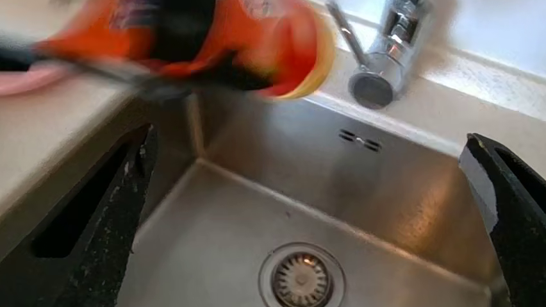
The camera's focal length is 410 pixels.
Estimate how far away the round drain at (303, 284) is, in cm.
56.9
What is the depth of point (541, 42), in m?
0.420
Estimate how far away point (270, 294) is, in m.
0.558
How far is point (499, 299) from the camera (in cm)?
53.2
